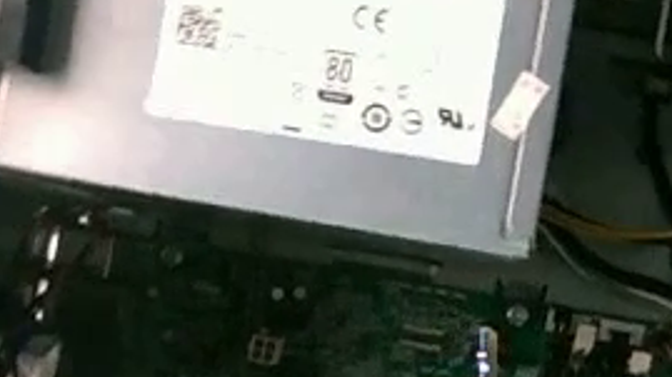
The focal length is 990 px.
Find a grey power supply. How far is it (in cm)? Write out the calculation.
Pixel: (291, 46)
Opposite edges: (55, 4), (555, 90)
Size in the image = √((555 − 55)² + (90 − 4)²) = 507 px
Physical size ≈ 11.8 cm
Depth = focal length × physical size / size in the image = 990 × 11.8 / 507 = 23.0 cm
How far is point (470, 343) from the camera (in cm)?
37.2
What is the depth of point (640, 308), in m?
0.376
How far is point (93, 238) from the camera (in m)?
0.341
